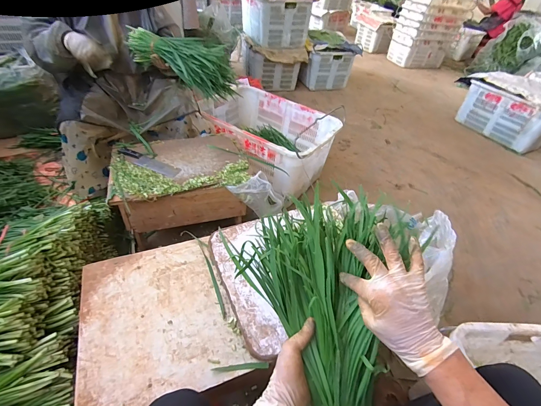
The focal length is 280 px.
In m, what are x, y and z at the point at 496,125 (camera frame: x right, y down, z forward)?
(1.754, -0.601, 2.212)

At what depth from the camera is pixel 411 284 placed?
399mm

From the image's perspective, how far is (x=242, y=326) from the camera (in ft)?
2.155

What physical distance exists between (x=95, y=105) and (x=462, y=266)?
1.732 m

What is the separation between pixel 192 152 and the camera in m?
1.199

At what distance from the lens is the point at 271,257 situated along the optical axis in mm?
509

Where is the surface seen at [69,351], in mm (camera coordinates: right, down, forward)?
(-457, 339, 649)

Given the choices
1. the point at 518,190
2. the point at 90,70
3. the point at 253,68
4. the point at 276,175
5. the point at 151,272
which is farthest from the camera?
the point at 253,68

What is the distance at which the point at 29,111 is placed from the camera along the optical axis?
1.711 m

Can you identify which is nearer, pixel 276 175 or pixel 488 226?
pixel 276 175

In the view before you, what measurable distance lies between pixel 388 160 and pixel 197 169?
1.348 m

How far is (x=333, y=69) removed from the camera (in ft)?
8.731

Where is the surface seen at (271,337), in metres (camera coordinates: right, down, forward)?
(0.001, 0.304, 0.643)

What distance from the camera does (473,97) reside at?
2314mm

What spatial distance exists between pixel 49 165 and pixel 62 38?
2.811 feet

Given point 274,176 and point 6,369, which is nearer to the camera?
point 6,369

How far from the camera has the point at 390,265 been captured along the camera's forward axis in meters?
0.415

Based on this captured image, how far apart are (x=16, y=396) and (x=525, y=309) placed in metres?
1.679

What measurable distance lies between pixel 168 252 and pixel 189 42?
77.8 cm

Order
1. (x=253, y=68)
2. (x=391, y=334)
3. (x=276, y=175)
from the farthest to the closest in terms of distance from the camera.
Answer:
(x=253, y=68) → (x=276, y=175) → (x=391, y=334)

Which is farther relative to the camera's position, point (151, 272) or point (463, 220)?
point (463, 220)

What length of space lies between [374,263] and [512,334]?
608mm

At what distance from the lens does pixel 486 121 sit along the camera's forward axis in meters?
2.257
